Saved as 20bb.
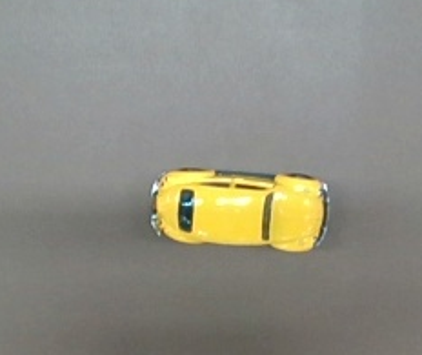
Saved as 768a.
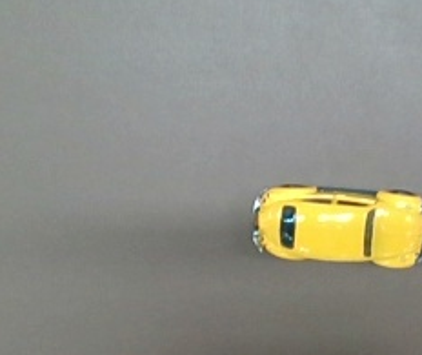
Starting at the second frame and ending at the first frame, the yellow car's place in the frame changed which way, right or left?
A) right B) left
B
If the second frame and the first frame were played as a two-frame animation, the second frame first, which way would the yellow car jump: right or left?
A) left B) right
A
